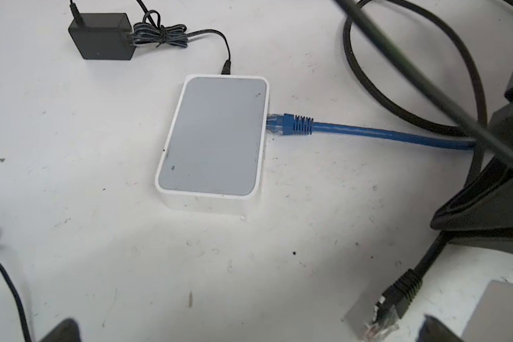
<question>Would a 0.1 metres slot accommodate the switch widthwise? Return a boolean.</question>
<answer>True</answer>
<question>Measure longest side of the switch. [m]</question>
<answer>It measures roughly 0.107 metres.</answer>
